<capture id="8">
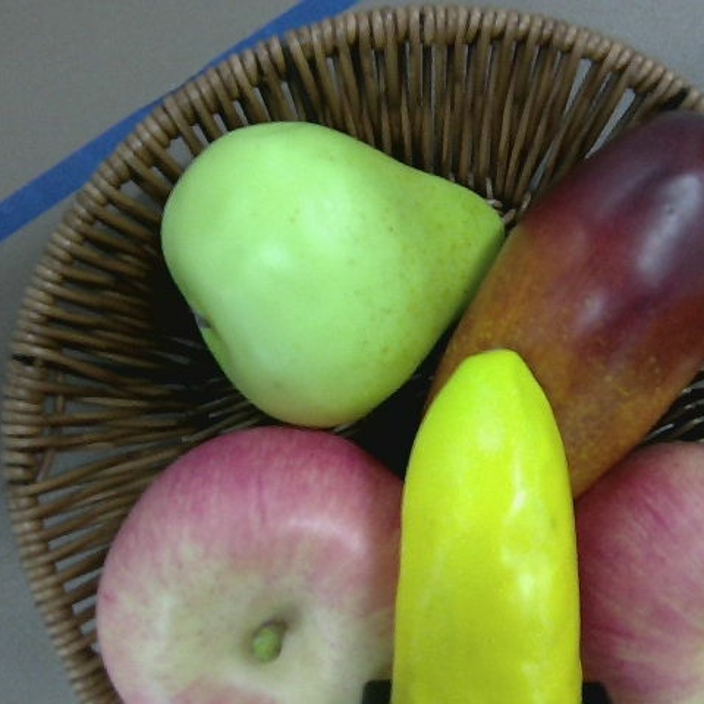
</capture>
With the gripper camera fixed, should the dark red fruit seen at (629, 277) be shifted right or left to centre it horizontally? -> left
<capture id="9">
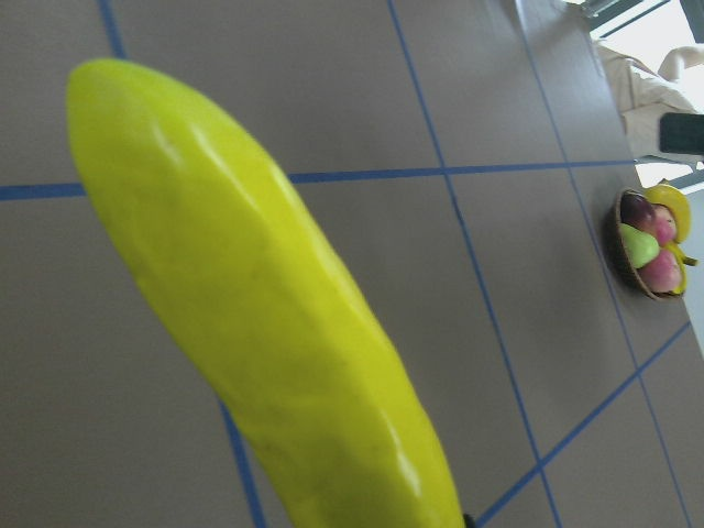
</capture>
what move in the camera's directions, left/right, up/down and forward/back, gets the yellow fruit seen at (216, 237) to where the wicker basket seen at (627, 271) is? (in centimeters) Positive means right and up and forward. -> [+55.9, -1.9, +85.6]
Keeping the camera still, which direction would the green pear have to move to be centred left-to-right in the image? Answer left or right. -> left
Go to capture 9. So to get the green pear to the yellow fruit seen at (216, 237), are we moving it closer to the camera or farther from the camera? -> closer
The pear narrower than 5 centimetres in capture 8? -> no
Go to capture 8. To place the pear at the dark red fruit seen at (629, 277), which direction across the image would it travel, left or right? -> right
